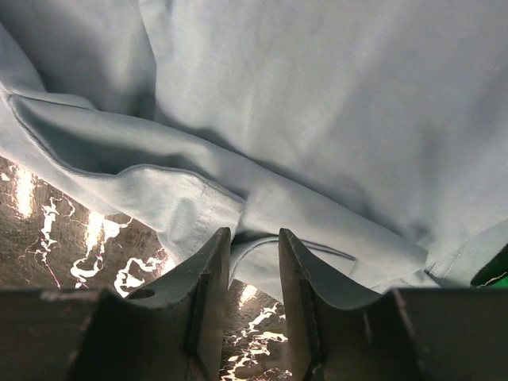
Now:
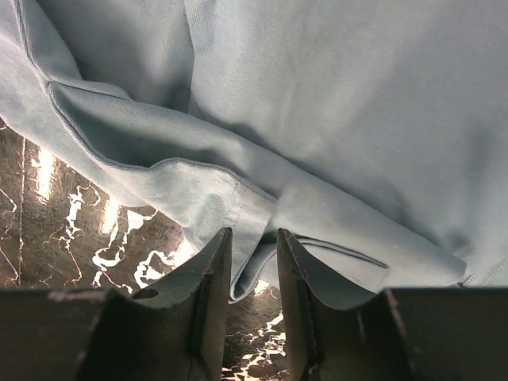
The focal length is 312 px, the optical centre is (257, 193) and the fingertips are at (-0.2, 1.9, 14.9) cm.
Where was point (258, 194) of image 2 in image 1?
[225, 196]
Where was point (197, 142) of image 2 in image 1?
[163, 148]
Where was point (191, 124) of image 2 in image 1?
[157, 130]
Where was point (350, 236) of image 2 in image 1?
[318, 232]
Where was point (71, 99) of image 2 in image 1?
[34, 111]
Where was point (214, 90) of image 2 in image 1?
[177, 97]
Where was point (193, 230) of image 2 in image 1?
[167, 235]
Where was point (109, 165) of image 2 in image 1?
[75, 174]
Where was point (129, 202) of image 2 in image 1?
[103, 211]
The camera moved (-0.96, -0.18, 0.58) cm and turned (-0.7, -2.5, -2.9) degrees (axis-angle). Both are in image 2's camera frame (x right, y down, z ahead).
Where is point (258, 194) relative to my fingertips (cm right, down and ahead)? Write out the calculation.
Same point in image 1: (225, 196)
Lens distortion: small
Without the rotation = (225, 196) rotated by (0.7, 2.5, 2.9) degrees = (239, 191)
Shift in x = 239 - 258 = -19 px
Pixels from centre = 239 - 257 = -18 px
Depth = (focal length × move right - pixels from centre × move ahead) / shift = (312 × (-0.96) - (-18) × 0.58) / (-19) = (-299.52 - (-10.44)) / (-19) = -289.08 / (-19) = 15.2 cm
Right of the camera = (x - centre x) × depth / focal length = (258 - 257) × 15.2 / 312 = 0.0 cm
Down from the camera = (y - centre y) × depth / focal length = (194 - 193) × 15.2 / 312 = 0.0 cm
Offset = (right, down, depth) - fingertips = (0.0, 0.0, 15.2) - (-0.2, 1.9, 14.9) = (0.2, -1.9, 0.3) cm
Would closing now pinch that exact spot? no
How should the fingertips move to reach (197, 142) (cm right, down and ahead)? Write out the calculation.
Same point in image 1: (163, 148)
Lens distortion: small
Without the rotation = (163, 148) rotated by (0.7, 2.5, 2.9) degrees = (180, 140)
Shift in x = 180 - 197 = -17 px
Pixels from centre = 180 - 257 = -77 px
Depth = (focal length × move right - pixels from centre × move ahead) / shift = (312 × (-0.96) - (-77) × 0.58) / (-17) = (-299.52 - (-44.66)) / (-17) = -254.86 / (-17) = 15.0 cm
Right of the camera = (x - centre x) × depth / focal length = (197 - 257) × 15.0 / 312 = -2.9 cm
Down from the camera = (y - centre y) × depth / focal length = (142 - 193) × 15.0 / 312 = -2.5 cm
Offset = (right, down, depth) - fingertips = (-2.9, -2.5, 15.0) - (-0.2, 1.9, 14.9) = (-2.7, -4.4, 0.1) cm
Would closing now pinch that exact spot? no
